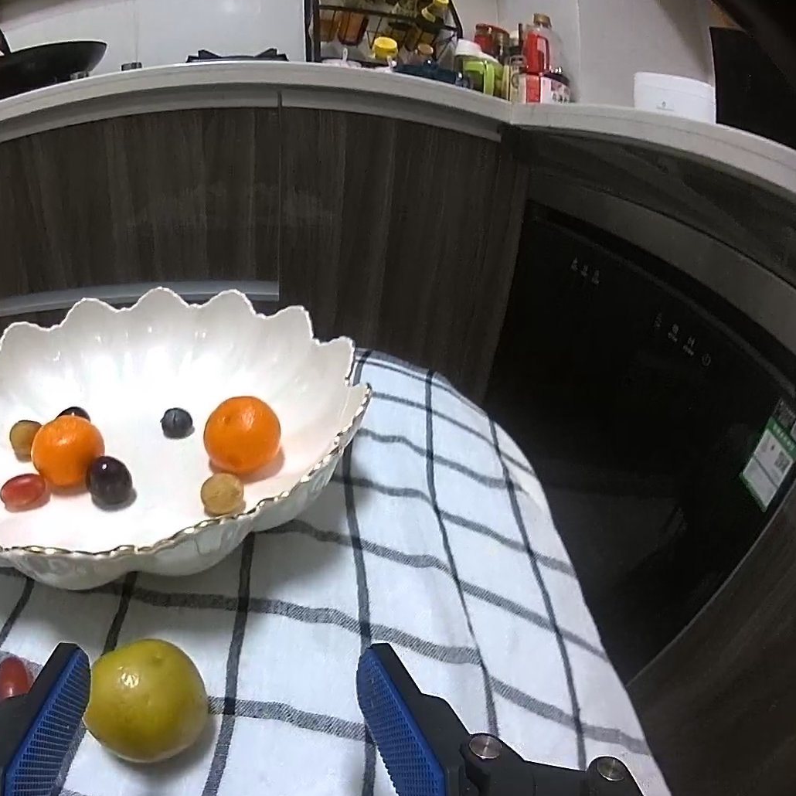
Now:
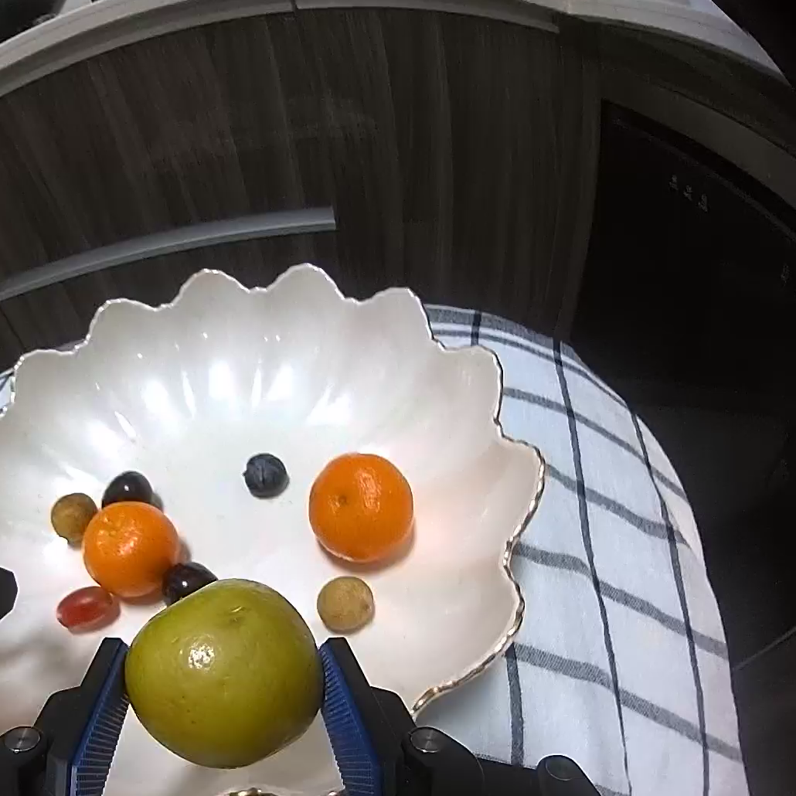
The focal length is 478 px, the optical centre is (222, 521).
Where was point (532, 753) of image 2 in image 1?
[378, 615]
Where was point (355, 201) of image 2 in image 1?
[297, 281]
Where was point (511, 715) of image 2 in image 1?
[357, 585]
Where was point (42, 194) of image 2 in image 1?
[39, 231]
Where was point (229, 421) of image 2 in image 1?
[157, 386]
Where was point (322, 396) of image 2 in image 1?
[232, 376]
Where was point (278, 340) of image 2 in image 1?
[203, 342]
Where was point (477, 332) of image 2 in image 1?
[365, 360]
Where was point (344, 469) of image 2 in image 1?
[231, 403]
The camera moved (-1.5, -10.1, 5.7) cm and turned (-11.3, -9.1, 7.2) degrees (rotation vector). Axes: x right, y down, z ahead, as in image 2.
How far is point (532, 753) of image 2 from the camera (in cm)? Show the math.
In image 1: (378, 615)
Lens distortion: too large to triangulate
Depth by eye ≈ 14.3 cm
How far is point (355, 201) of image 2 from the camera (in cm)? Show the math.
In image 1: (297, 281)
Lens distortion: too large to triangulate
Depth by eye ≈ 53.7 cm
